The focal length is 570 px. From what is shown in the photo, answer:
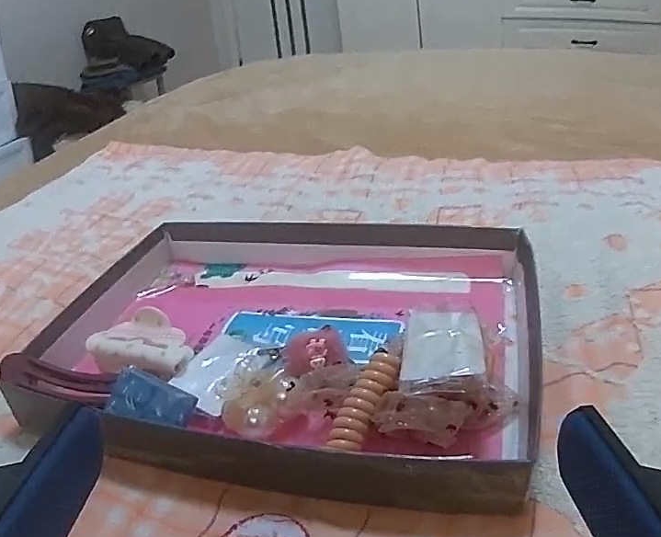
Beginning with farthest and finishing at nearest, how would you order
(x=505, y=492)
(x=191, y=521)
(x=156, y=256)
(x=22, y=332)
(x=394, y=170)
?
(x=394, y=170)
(x=156, y=256)
(x=22, y=332)
(x=191, y=521)
(x=505, y=492)

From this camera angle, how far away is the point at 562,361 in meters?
0.314

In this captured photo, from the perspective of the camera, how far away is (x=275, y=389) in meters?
0.287

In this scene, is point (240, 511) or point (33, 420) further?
point (33, 420)

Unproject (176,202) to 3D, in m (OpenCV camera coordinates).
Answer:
(-0.172, -0.073, 0.616)

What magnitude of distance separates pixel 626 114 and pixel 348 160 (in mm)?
513

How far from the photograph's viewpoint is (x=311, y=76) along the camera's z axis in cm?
134.4

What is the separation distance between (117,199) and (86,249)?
0.133m

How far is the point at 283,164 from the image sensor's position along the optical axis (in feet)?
2.238

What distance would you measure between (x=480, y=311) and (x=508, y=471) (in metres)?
0.169

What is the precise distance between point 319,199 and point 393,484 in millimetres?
377

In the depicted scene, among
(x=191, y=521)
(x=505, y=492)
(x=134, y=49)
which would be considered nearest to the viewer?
(x=505, y=492)

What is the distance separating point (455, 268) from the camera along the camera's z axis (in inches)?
16.35

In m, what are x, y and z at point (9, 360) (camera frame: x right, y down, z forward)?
(-0.197, 0.058, 0.304)

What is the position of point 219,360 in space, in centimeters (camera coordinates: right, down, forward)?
(-6.6, 5.5, 32.9)

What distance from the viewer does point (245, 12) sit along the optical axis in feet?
10.531

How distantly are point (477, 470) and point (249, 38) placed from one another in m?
3.471

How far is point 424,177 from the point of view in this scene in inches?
23.14

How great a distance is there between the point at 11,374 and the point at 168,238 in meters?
0.206

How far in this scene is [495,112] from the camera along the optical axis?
86.3 cm

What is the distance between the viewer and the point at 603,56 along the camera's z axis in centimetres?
137.8

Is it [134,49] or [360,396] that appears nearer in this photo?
[360,396]

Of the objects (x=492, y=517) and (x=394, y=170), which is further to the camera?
(x=394, y=170)
